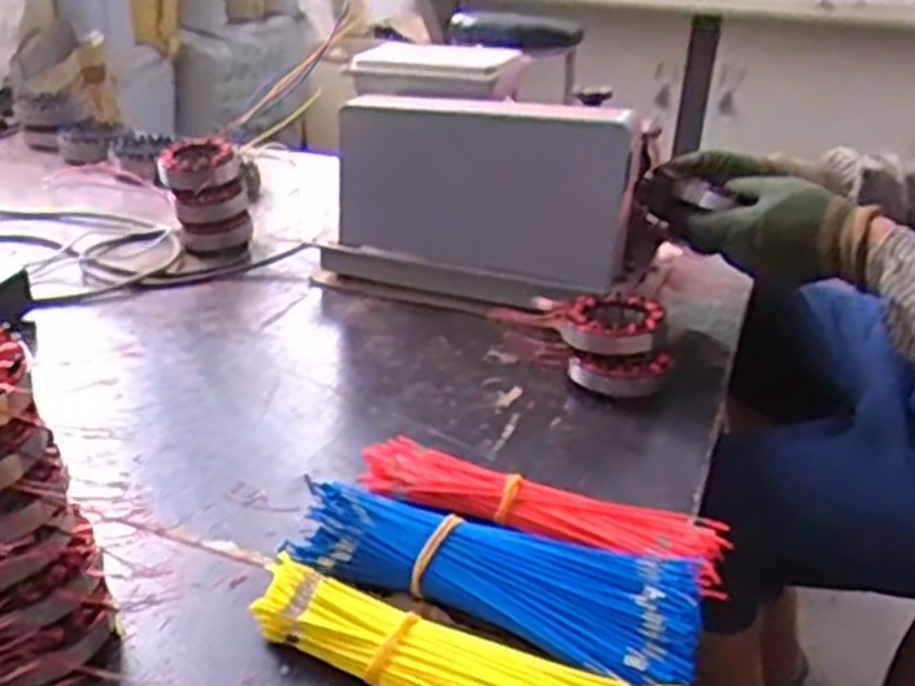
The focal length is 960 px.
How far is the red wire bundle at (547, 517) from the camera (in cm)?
65.0
